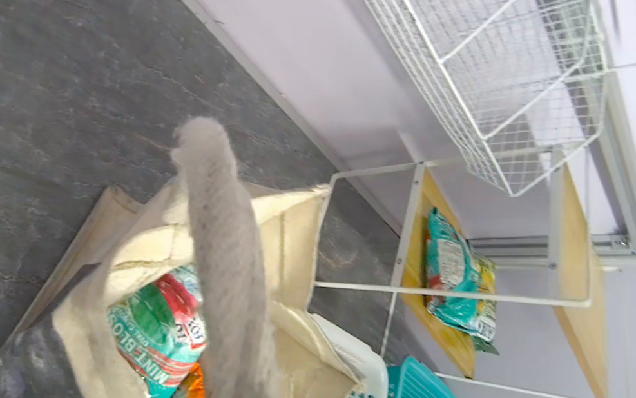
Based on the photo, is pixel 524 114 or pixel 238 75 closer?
pixel 238 75

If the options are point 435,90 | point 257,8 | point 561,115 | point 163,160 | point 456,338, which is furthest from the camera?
point 456,338

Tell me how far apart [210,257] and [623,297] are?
955mm

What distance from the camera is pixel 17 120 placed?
14.44 inches

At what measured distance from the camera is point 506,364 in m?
0.908

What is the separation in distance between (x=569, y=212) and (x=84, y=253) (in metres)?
0.570

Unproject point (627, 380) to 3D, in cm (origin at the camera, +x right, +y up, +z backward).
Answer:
(48.0, -27.1, -80.7)

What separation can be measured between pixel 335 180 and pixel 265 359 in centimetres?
70.7

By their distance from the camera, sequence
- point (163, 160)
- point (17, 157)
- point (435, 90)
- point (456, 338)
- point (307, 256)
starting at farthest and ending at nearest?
1. point (456, 338)
2. point (163, 160)
3. point (435, 90)
4. point (17, 157)
5. point (307, 256)

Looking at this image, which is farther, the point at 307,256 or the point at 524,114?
the point at 524,114

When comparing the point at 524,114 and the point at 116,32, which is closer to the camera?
the point at 116,32

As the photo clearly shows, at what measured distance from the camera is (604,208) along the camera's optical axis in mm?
819

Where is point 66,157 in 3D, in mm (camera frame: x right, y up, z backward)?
(-257, 39, -404)

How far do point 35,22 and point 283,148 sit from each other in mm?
388

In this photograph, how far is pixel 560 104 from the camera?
0.654 meters

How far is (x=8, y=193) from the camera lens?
355mm

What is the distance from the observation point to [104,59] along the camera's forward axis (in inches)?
17.67

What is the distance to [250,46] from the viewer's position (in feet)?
2.124

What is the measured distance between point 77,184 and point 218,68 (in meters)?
0.263

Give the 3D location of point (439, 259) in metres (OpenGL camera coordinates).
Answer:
(0.160, -0.078, -0.650)

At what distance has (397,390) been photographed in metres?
0.693

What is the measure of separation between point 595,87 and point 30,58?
0.617 meters

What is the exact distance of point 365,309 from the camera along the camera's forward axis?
845mm
